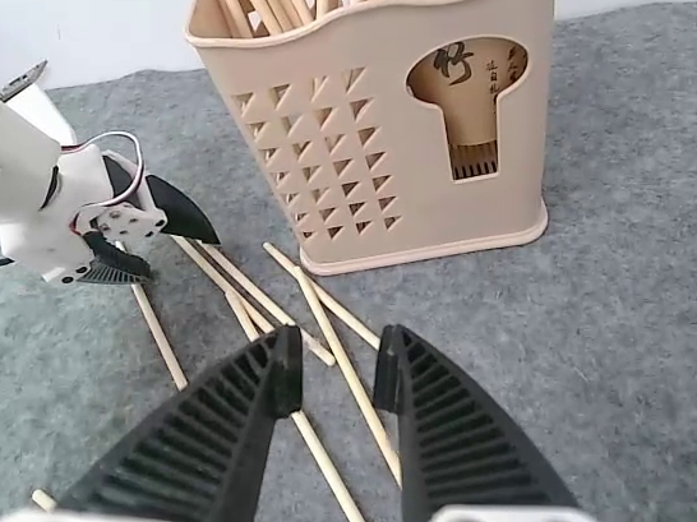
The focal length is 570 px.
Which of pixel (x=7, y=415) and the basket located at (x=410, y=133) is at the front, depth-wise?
The basket located at (x=410, y=133)
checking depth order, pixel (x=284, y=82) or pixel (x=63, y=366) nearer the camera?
Pixel (x=284, y=82)
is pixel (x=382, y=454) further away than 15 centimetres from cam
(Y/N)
Y
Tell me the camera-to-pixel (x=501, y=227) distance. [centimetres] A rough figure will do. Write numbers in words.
Thirty-one centimetres
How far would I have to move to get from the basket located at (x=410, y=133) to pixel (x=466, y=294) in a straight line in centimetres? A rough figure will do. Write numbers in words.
Ten centimetres
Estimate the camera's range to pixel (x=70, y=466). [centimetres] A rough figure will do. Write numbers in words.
Thirty centimetres
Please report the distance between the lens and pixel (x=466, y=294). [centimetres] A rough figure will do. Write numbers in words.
Thirty centimetres
